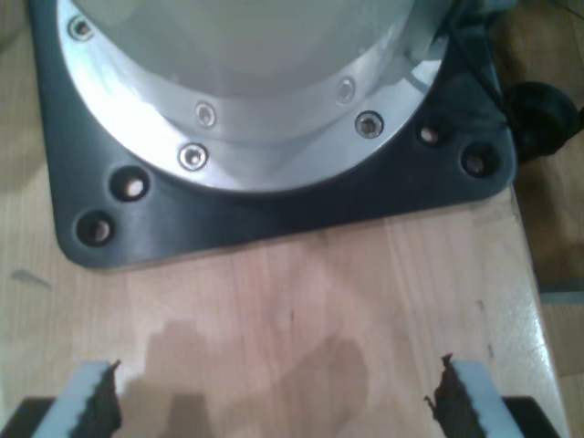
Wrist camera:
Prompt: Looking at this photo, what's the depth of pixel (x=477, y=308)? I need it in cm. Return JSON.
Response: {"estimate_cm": 17.7}

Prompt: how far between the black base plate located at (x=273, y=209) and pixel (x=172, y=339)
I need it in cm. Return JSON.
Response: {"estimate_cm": 5.2}

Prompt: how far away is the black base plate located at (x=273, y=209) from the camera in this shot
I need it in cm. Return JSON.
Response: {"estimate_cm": 17.7}

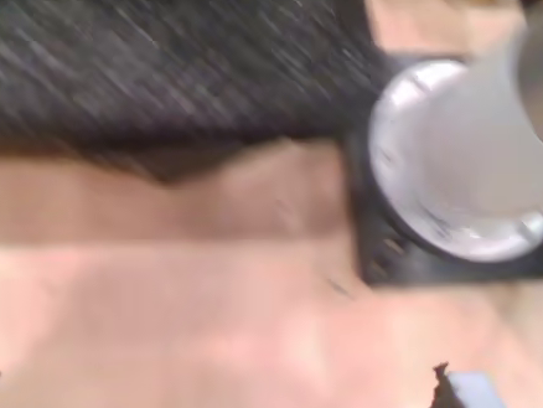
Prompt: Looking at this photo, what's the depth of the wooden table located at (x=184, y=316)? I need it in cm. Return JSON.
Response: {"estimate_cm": 38.6}

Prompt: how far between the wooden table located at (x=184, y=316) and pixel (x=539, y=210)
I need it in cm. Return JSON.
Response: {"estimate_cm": 19.0}

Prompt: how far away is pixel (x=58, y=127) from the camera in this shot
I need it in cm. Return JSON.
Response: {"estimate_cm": 30.9}

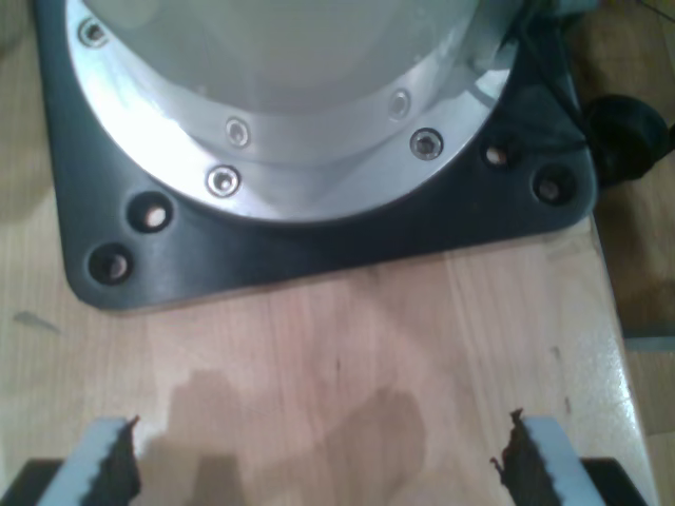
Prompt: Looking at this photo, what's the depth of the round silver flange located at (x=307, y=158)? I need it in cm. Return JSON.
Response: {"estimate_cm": 16.5}

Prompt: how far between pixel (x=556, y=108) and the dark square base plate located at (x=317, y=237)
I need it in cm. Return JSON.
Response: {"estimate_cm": 7.6}

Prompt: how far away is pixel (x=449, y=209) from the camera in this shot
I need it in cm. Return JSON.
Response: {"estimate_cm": 17.8}

